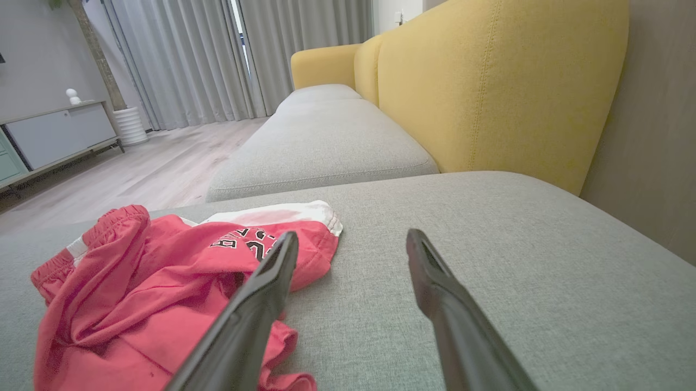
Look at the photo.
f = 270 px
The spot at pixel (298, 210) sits 286 millimeters from the camera.
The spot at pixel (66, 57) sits 2281 millimeters from the camera.
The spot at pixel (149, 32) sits 2884 millimeters from the camera.
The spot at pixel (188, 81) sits 3161 millimeters from the camera.
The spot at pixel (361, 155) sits 623 millimeters from the camera.
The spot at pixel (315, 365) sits 175 millimeters from the camera.
